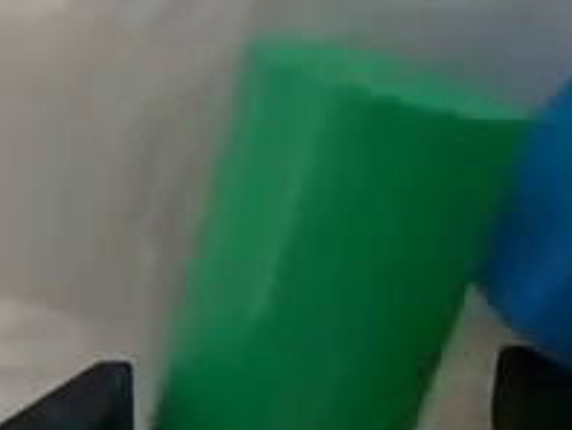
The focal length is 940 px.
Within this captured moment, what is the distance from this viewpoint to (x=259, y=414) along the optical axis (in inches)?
3.77

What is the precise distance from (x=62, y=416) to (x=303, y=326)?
0.98 inches

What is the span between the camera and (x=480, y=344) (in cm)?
12.7

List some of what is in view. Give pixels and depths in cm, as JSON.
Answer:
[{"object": "upright green cylinder block", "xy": [309, 326], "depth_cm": 9.2}]

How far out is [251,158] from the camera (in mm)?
94

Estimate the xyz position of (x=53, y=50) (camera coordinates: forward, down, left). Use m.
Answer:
(0.107, -0.019, 0.027)

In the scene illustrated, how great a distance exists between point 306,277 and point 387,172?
0.042 feet

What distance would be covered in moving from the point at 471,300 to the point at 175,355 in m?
0.043

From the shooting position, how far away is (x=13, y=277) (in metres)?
0.115

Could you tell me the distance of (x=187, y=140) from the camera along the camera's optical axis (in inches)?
4.44

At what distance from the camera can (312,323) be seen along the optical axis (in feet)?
0.303

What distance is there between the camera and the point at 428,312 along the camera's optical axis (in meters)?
0.095

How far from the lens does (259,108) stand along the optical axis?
0.093 m

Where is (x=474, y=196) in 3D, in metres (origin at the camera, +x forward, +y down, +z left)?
(0.091, -0.002, -0.018)
